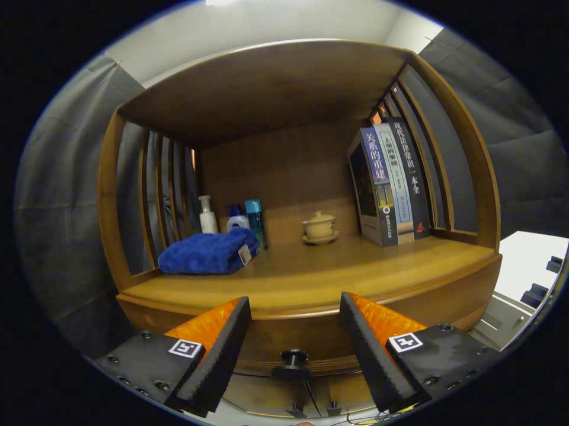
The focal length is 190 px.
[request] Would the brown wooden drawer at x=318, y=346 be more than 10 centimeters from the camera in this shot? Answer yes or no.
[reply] yes
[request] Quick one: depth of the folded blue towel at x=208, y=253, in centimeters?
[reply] 30.0 centimeters, roughly.
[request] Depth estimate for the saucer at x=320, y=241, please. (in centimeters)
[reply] About 43.6 centimeters.
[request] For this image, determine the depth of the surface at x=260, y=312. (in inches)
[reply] Its depth is about 6.1 inches.
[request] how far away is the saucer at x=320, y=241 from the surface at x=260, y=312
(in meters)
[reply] 0.301 meters
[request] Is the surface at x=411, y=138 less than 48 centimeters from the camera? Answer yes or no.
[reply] yes
